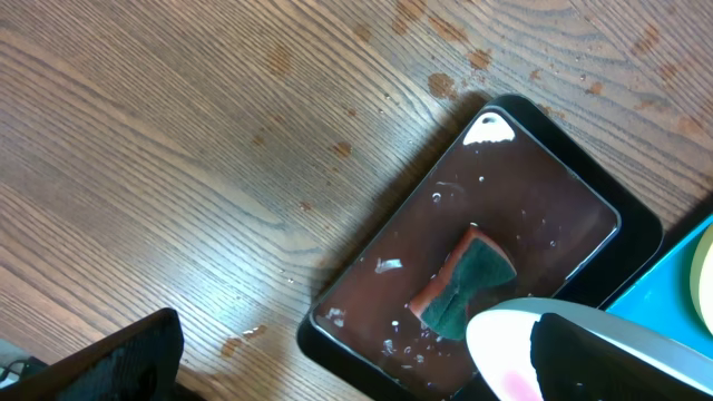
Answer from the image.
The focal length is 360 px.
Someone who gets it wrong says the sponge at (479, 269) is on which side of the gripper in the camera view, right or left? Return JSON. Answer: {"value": "left"}
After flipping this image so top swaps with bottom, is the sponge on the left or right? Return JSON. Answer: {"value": "right"}
